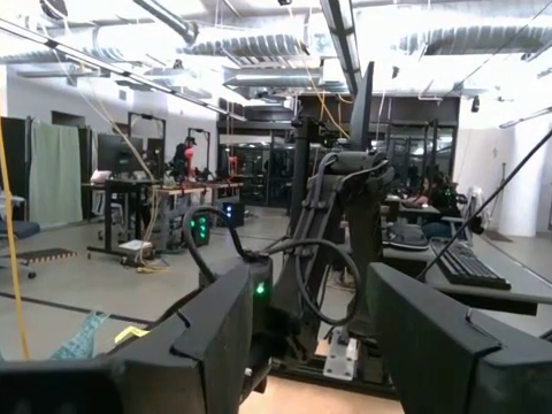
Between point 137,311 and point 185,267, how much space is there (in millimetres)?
1197

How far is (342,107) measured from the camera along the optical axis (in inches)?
218.22

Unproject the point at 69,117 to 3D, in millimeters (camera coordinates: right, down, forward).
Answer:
(-3185, -1374, 5694)

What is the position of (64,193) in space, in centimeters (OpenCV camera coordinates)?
(-310.3, -19.4, 542.1)

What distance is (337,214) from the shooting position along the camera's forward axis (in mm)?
454

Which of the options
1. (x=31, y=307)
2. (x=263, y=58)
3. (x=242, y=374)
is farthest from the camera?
(x=263, y=58)

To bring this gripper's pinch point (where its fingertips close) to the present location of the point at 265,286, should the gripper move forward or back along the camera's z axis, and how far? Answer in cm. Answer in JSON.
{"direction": "forward", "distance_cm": 23.7}

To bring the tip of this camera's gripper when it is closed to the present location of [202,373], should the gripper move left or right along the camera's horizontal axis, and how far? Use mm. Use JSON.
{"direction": "left", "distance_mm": 21}

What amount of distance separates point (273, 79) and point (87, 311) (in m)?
3.92

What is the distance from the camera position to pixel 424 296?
0.08 meters

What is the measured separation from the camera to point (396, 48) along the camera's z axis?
393.8 cm

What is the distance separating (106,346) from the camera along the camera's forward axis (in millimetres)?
2367

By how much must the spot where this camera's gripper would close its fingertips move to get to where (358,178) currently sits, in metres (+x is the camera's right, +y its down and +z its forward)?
(0.094, -0.056, 0.361)

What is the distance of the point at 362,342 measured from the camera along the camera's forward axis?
0.65m

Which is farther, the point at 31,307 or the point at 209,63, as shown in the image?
the point at 209,63

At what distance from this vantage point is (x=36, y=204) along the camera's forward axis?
4981 millimetres

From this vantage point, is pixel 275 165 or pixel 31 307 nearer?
pixel 31 307

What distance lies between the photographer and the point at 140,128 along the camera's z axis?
536.4cm

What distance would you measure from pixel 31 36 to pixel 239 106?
108.51 inches

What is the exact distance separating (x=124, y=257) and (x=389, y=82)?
13.484 feet

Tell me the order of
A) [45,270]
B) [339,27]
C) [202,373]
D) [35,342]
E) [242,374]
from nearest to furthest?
1. [202,373]
2. [242,374]
3. [35,342]
4. [339,27]
5. [45,270]

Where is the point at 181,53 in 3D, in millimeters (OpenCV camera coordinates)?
(-1214, -1962, 4751)

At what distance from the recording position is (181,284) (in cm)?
353.6

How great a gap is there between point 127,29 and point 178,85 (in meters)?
1.09

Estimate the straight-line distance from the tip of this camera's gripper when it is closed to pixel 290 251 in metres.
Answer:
0.33

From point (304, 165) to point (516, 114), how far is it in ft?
17.68

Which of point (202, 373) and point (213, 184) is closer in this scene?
point (202, 373)
